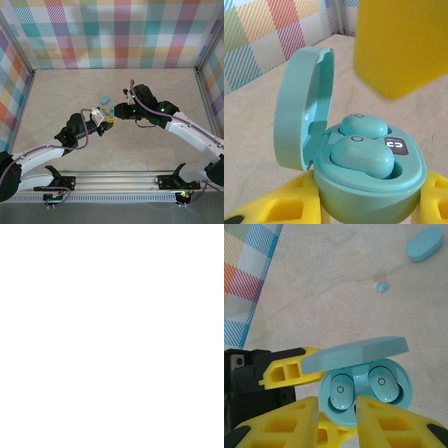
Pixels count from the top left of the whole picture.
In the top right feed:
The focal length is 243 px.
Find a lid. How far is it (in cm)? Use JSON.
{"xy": [300, 110], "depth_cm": 6.5}
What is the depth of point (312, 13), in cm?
75.8
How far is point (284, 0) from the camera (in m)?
0.657
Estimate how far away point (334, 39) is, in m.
0.779
